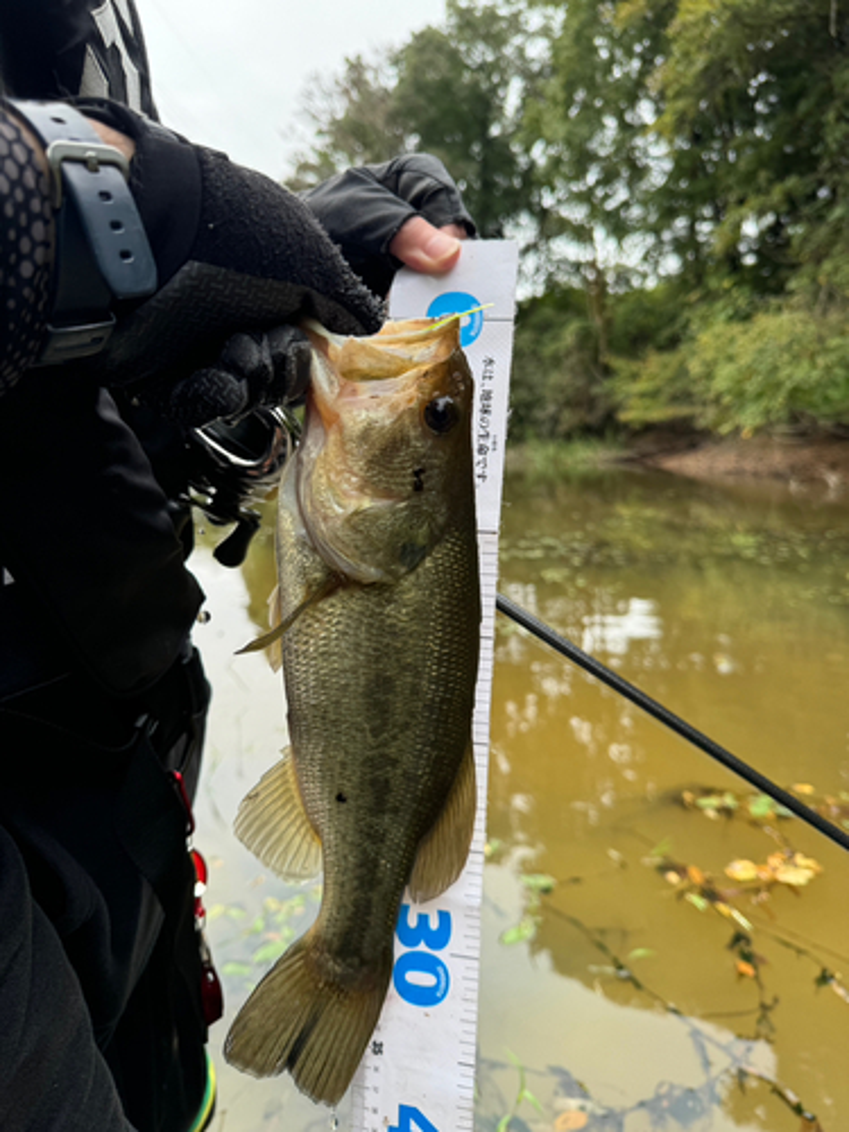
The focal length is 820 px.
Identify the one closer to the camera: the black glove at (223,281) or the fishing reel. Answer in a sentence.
Between the black glove at (223,281) and the fishing reel, the one that comes first in depth is the black glove.

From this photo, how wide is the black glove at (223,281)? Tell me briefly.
The width of the black glove at (223,281) is 103 mm.

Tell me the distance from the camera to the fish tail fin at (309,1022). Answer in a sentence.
The z-distance from the camera to the fish tail fin at (309,1022) is 382 mm.

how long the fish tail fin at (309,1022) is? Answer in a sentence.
The length of the fish tail fin at (309,1022) is about 86 mm.

